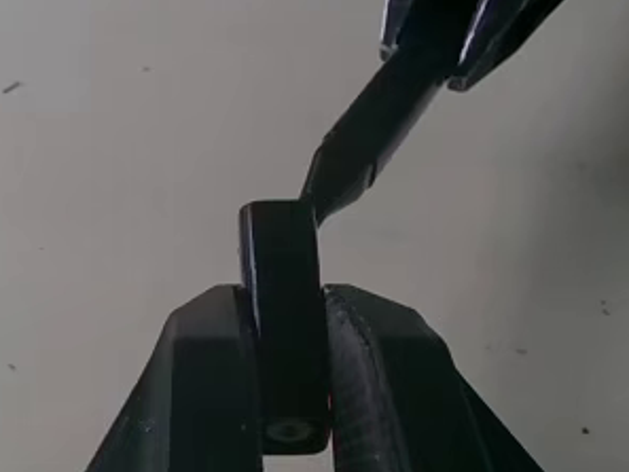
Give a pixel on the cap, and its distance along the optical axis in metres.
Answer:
[284,314], 0.095 metres

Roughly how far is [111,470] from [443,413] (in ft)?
0.094

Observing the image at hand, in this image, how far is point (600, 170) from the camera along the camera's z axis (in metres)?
0.175

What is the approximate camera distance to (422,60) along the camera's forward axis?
14.3 centimetres

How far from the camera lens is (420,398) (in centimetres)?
7.4

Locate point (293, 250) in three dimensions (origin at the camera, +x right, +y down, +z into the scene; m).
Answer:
(-0.003, 0.002, 0.100)

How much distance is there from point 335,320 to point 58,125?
117 millimetres

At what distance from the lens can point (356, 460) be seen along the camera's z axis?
0.080 m

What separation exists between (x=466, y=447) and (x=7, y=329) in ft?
0.324

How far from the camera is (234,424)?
0.226 feet

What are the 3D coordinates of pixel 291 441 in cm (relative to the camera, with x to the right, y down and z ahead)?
(-0.3, 2.3, 9.3)

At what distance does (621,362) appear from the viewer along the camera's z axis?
0.146 meters

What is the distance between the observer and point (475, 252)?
156mm

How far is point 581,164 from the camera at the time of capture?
0.576 ft
